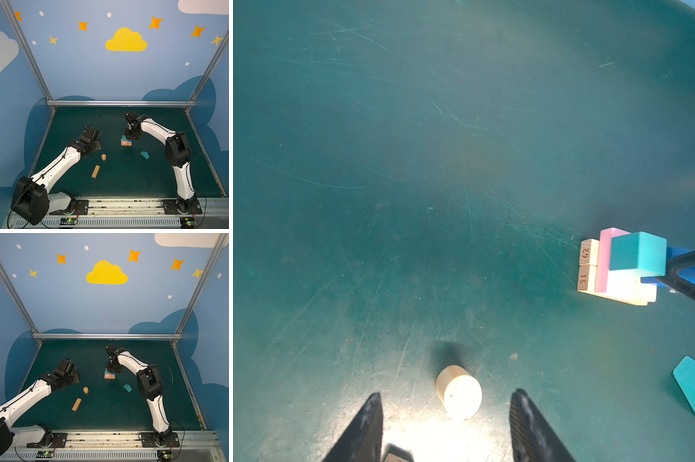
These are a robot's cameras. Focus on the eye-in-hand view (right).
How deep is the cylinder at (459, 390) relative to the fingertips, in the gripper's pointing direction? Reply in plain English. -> Ignoring sideways offset, the cylinder at (459, 390) is ahead of the fingertips along the approach axis by 7 cm.
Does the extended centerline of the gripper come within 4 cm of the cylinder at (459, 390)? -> No
